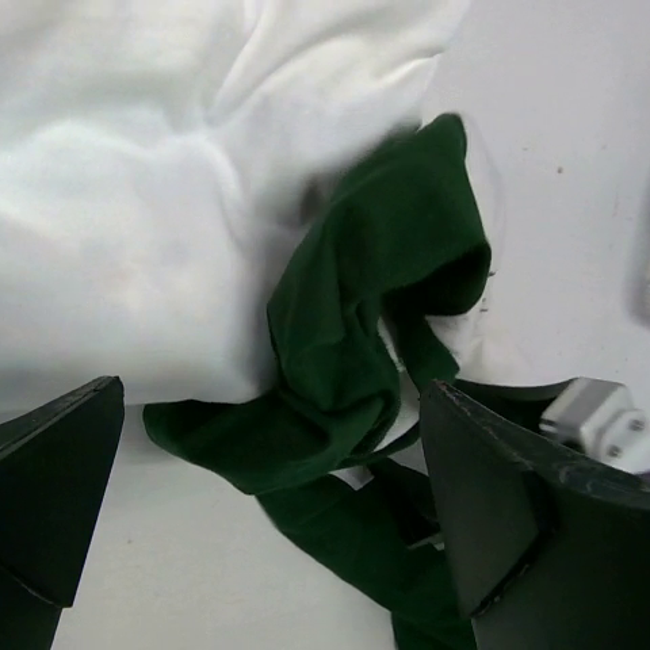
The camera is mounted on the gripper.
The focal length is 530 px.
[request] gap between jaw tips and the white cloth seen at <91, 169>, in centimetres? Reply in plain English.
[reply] Straight-line range from the fingertips to the white cloth seen at <91, 169>: 11.4 centimetres.
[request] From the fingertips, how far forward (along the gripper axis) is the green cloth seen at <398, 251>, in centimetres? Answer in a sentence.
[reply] Looking down the gripper's axis, the fingertips are behind the green cloth seen at <398, 251> by 7.0 centimetres.
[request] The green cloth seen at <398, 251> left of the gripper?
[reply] No.
